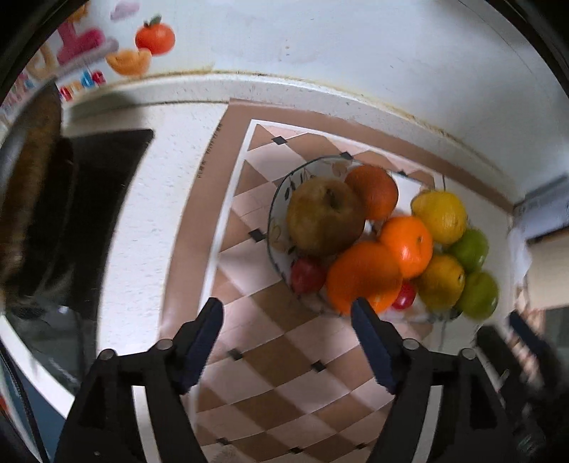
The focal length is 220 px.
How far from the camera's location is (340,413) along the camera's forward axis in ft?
0.584

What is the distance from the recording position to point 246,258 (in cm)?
20.6

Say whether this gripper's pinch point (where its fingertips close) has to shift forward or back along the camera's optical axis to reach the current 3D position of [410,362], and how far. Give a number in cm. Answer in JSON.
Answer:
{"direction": "back", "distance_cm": 7.3}

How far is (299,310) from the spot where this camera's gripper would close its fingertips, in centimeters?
7.7

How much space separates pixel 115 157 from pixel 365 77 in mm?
336

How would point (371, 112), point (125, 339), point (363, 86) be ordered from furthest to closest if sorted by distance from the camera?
point (371, 112)
point (363, 86)
point (125, 339)

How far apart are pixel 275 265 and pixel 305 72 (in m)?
0.225

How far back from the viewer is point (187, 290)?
0.632 feet

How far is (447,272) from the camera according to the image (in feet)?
0.533

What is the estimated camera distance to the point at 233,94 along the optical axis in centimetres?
23.3

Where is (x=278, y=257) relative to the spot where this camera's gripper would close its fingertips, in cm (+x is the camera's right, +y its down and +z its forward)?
(-0.6, -2.2, 5.1)

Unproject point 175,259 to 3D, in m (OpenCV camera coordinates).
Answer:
(-0.112, 0.018, 0.197)

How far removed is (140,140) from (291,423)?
38.7 centimetres

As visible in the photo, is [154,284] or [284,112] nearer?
[154,284]

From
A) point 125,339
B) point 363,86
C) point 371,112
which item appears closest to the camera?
point 125,339

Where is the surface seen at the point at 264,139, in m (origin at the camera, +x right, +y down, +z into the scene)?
(-0.025, -0.121, 0.236)

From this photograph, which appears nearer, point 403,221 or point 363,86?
point 403,221

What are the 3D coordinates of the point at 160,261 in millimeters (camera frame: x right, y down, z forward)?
(-128, 20, 196)

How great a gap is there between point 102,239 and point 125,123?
0.609 feet

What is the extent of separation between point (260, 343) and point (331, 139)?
9.68 inches

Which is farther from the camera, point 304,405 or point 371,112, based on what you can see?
point 371,112

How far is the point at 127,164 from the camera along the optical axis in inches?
8.29

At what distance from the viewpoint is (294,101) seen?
0.238 meters

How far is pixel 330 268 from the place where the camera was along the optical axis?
16.3 cm

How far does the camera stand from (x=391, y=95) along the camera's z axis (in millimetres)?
204

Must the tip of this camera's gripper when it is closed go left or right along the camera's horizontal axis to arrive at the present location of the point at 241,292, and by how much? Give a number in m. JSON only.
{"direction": "left", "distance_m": 0.042}

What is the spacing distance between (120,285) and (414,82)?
1.340 feet
